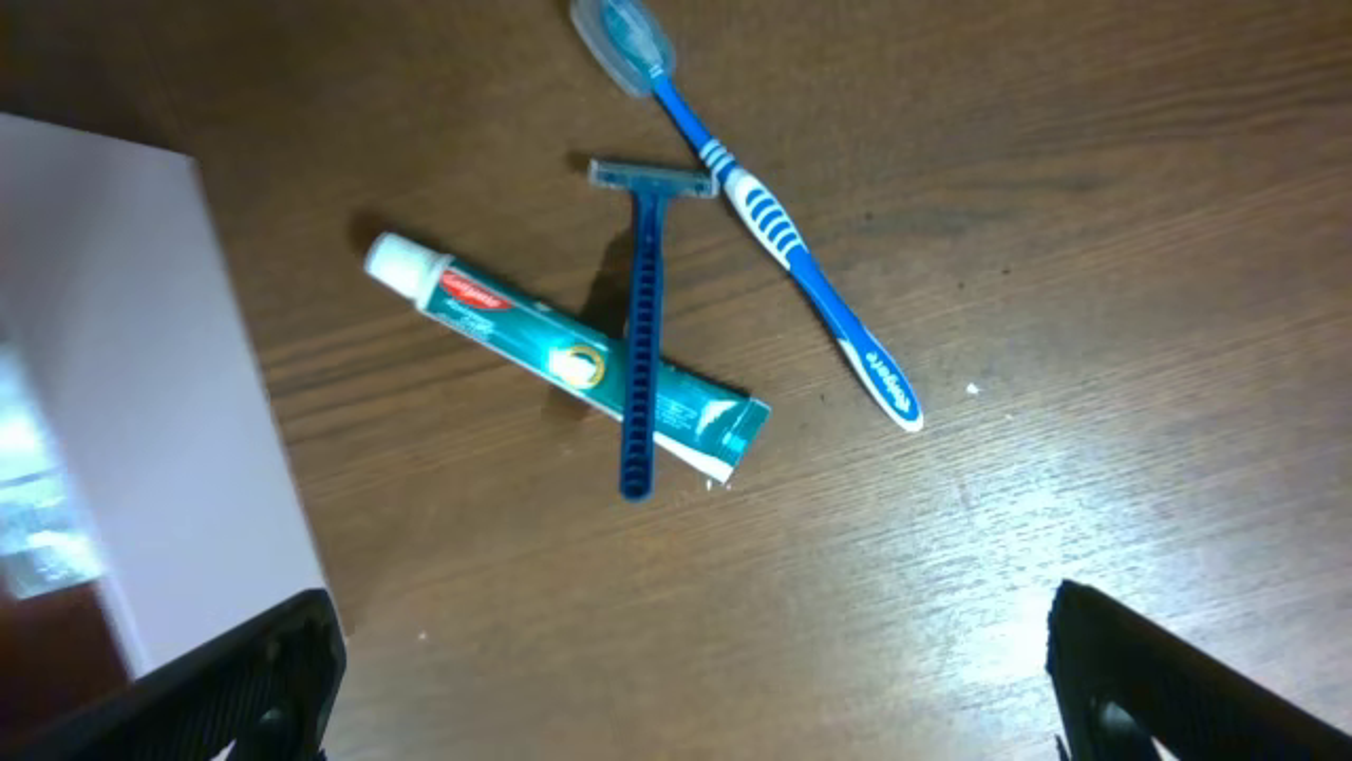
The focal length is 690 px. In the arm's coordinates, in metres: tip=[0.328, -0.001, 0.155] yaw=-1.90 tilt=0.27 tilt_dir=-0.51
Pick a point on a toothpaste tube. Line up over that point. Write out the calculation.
Toothpaste tube: pixel (710, 419)
Going straight down, the gripper lands at: (651, 419)
Gap right in the picture: about 0.022 m
Gap up in the picture: about -0.004 m
Picture right, in the arm's axes = (cos(yaw), sin(yaw)) = (cos(-1.90), sin(-1.90)) = (-0.323, -0.946)
Picture up, in the arm's axes = (-sin(yaw), cos(yaw)) = (0.946, -0.323)
Move = gap right * picture right + gap up * picture up = 0.022 * (-0.323, -0.946) + (-0.004) * (0.946, -0.323) = (-0.011, -0.020) m
Target = tip + move = (0.328, -0.001) + (-0.011, -0.020) = (0.317, -0.021) m
Length of the move = sqrt((-0.011)^2 + (-0.020)^2) = 0.023 m
Lined up to begin with (within 0.02 m)? 0.023 >= 0.02, so no
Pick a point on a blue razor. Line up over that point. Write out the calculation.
Blue razor: pixel (655, 187)
Going straight down, the gripper lands at: (651, 419)
Gap right in the picture: about 0.001 m
Gap up in the picture: about 0.077 m
Picture right, in the arm's axes = (cos(yaw), sin(yaw)) = (cos(-1.90), sin(-1.90)) = (-0.323, -0.946)
Picture up, in the arm's axes = (-sin(yaw), cos(yaw)) = (0.946, -0.323)
Move = gap right * picture right + gap up * picture up = 0.001 * (-0.323, -0.946) + 0.077 * (0.946, -0.323) = (0.073, -0.026) m
Target = tip + move = (0.328, -0.001) + (0.073, -0.026) = (0.401, -0.027) m
Length of the move = sqrt(0.073^2 + (-0.026)^2) = 0.077 m
Lined up to begin with (within 0.02 m)? 0.077 >= 0.02, so no
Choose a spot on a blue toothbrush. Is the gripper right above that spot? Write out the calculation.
Blue toothbrush: pixel (617, 34)
Going straight down, the gripper lands at: (651, 419)
Gap right in the picture: about -0.011 m
Gap up in the picture: about 0.126 m
Picture right, in the arm's axes = (cos(yaw), sin(yaw)) = (cos(-1.90), sin(-1.90)) = (-0.323, -0.946)
Picture up, in the arm's axes = (-sin(yaw), cos(yaw)) = (0.946, -0.323)
Move = gap right * picture right + gap up * picture up = -0.011 * (-0.323, -0.946) + 0.126 * (0.946, -0.323) = (0.123, -0.030) m
Target = tip + move = (0.328, -0.001) + (0.123, -0.030) = (0.451, -0.031) m
Length of the move = sqrt(0.123^2 + (-0.030)^2) = 0.127 m
Lined up (within 0.02 m)? 0.127 >= 0.02, so no
